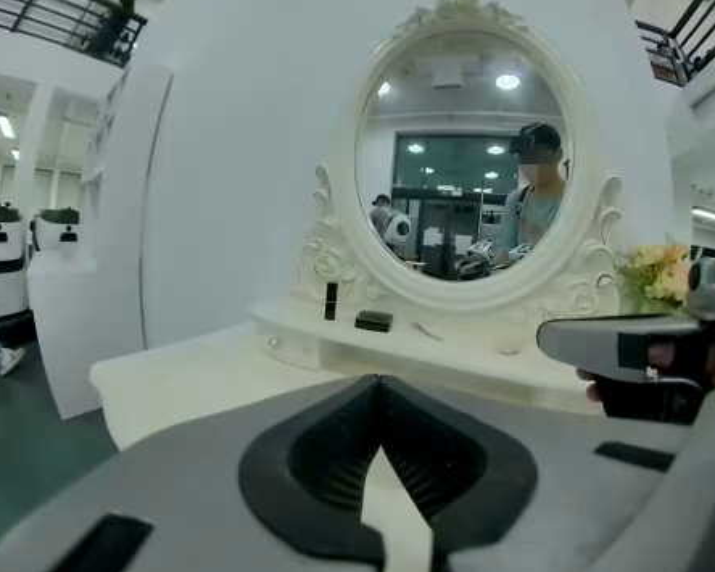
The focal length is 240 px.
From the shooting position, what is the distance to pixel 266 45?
0.594 m

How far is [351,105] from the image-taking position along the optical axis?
454mm

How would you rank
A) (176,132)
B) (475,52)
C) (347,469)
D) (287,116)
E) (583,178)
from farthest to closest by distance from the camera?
(176,132) → (287,116) → (475,52) → (583,178) → (347,469)

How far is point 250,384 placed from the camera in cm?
39.1

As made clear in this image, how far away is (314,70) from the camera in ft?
1.709

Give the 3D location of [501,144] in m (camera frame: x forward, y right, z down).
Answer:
(0.380, 0.282, -0.275)

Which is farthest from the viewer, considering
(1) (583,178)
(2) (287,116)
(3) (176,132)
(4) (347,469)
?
(3) (176,132)

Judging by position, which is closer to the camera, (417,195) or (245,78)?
(417,195)

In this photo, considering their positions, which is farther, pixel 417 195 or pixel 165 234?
pixel 165 234

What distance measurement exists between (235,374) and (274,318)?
0.125 m

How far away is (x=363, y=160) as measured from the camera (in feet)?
1.635

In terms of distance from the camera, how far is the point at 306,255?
0.547 metres

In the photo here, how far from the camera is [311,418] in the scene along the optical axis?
0.077 m

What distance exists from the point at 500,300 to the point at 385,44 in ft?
1.976

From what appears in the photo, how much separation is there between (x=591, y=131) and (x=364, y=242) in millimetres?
492

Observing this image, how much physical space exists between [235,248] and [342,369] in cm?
51.1

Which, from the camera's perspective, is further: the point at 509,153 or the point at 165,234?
the point at 165,234

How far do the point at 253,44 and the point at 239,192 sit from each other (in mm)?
607

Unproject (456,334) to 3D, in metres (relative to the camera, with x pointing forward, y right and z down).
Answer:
(0.415, 0.176, 0.090)

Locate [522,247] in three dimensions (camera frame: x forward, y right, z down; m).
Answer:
(0.381, 0.300, -0.065)

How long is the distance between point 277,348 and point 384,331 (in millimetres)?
210

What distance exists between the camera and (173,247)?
0.923m

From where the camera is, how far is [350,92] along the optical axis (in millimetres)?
449
